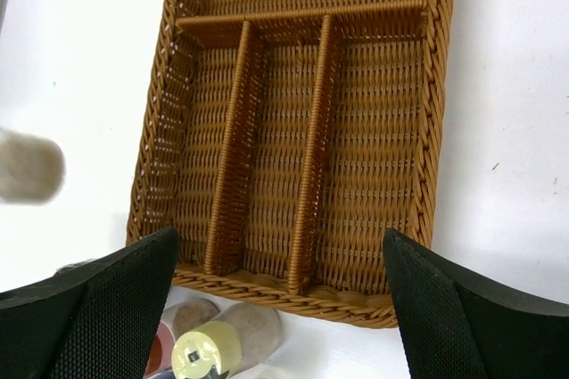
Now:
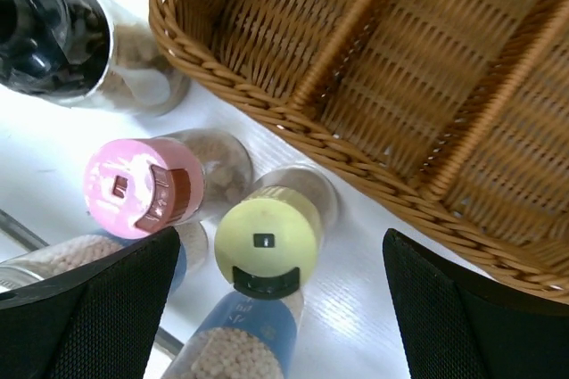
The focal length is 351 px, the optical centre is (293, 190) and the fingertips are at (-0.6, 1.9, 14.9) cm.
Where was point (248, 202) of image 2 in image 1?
[180, 338]
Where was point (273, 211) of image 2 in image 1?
[192, 338]
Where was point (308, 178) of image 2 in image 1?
[238, 308]
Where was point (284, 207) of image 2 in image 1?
[195, 334]
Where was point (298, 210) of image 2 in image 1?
[203, 333]
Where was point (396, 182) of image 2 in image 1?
[274, 291]
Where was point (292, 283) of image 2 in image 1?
[214, 375]
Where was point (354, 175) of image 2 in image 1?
[249, 297]
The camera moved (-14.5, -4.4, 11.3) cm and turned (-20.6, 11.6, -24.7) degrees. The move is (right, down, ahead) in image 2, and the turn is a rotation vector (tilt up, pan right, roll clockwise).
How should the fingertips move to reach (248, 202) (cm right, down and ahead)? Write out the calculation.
In image 1: (180, 338)
Lens distortion: small
With the camera's turn undone = (180, 338) rotated by (20.6, -11.6, 24.7) degrees = (77, 138)
Disparity in x = 77 − 248 = -171 px
Pixels from centre = 77 − 293 = -216 px
Depth = (focal length × move right − pixels from centre × move ahead) / disparity = (351 × (-14.5) − (-216) × 11.3) / (-171) = (-5089.5 − (-2440.8)) / (-171) = -2648.7 / (-171) = 15.5 cm
Right of the camera = (x − centre x) × depth / focal length = (248 − 293) × 15.5 / 351 = -2.0 cm
Down from the camera = (y − centre y) × depth / focal length = (202 − 190) × 15.5 / 351 = 0.5 cm
Offset = (right, down, depth) − fingertips = (-2.0, 0.5, 15.5) − (-0.6, 1.9, 14.9) = (-1.4, -1.4, 0.6) cm
Between the fingers? maybe
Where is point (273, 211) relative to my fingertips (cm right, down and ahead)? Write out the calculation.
In image 1: (192, 338)
Lens distortion: small
With the camera's turn undone = (192, 338) rotated by (20.6, -11.6, 24.7) degrees = (90, 143)
Disparity in x = 90 − 273 = -183 px
Pixels from centre = 90 − 293 = -203 px
Depth = (focal length × move right − pixels from centre × move ahead) / disparity = (351 × (-14.5) − (-203) × 11.3) / (-183) = (-5089.5 − (-2293.9)) / (-183) = -2795.6 / (-183) = 15.3 cm
Right of the camera = (x − centre x) × depth / focal length = (273 − 293) × 15.3 / 351 = -0.9 cm
Down from the camera = (y − centre y) × depth / focal length = (211 − 190) × 15.3 / 351 = 0.9 cm
Offset = (right, down, depth) − fingertips = (-0.9, 0.9, 15.3) − (-0.6, 1.9, 14.9) = (-0.3, -1.0, 0.4) cm
Between the fingers? maybe
